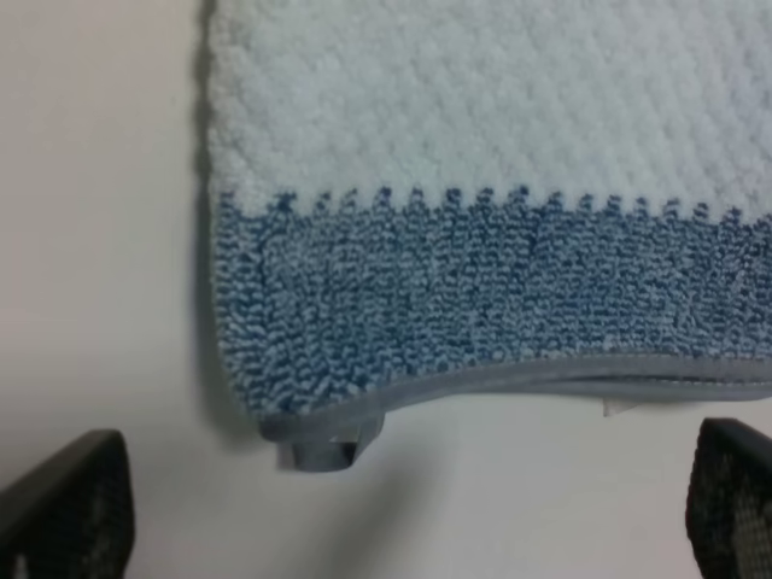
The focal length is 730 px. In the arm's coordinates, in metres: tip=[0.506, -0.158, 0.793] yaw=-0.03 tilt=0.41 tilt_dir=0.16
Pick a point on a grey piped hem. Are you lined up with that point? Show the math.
Grey piped hem: pixel (664, 379)
Going straight down, the gripper lands at: (336, 394)
Gap right in the picture ≈ 0.097 m
Gap up in the picture ≈ -0.018 m (measured parallel to the ground, though from here the point appears above the landing spot)
Picture right, in the arm's axes = (cos(yaw), sin(yaw)) = (cos(-0.03), sin(-0.03)) = (1.000, -0.030)
Picture up, in the arm's axes = (-sin(yaw), cos(yaw)) = (0.030, 1.000)
Move = gap right × picture right + gap up × picture up = 0.097 × (1.000, -0.030) + (-0.018) × (0.030, 1.000) = (0.096, -0.021) m
Target = tip + move = (0.506, -0.158) + (0.096, -0.021) = (0.602, -0.179) m
Distance to move = √(0.096² + (-0.021)²) = 0.098 m
Lined up (within 0.02 m)? 0.098 ≥ 0.02, so no
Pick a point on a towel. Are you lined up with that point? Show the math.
Towel: pixel (475, 196)
Going straight down, the gripper lands at: (336, 394)
Gap right in the picture ≈ 0.038 m
Gap up in the picture ≈ 0.036 m
Picture right, in the arm's axes = (cos(yaw), sin(yaw)) = (cos(-0.03), sin(-0.03)) = (1.000, -0.030)
Picture up, in the arm's axes = (-sin(yaw), cos(yaw)) = (0.030, 1.000)
Move = gap right × picture right + gap up × picture up = 0.038 × (1.000, -0.030) + 0.036 × (0.030, 1.000) = (0.039, 0.035) m
Target = tip + move = (0.506, -0.158) + (0.039, 0.035) = (0.545, -0.123) m
Distance to move = √(0.039² + 0.035²) = 0.052 m
Lined up (within 0.02 m)? 0.052 ≥ 0.02, so no
